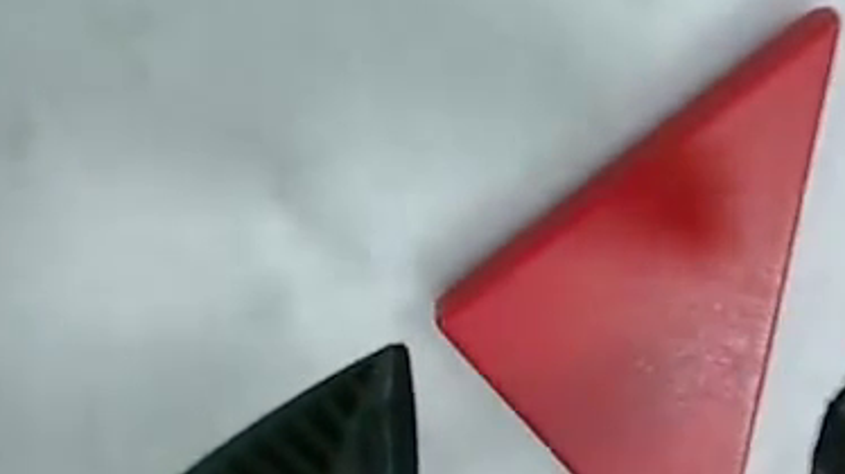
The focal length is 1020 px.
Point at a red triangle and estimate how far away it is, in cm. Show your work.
Pixel: (615, 321)
Edge pixels: (496, 252), (777, 313)
Span in the image = √((777 − 496)² + (313 − 252)²) = 288 px
True span ≈ 4.3 cm
Depth = focal length × true span / span in the image = 1020 × 4.3 / 288 = 15.2 cm
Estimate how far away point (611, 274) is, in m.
0.149
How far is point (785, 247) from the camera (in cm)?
14.8
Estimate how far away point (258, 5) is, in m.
0.140
